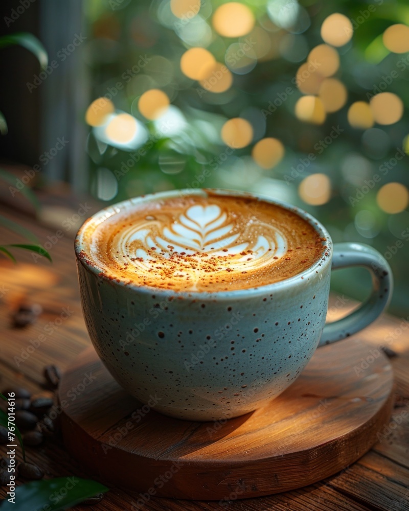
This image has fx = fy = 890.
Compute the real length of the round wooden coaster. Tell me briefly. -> close to 135 millimeters
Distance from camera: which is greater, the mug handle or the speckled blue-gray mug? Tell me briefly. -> The mug handle, by depth.
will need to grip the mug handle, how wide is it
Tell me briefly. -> Approximately 30 millimeters.
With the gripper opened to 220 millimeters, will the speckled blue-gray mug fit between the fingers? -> yes
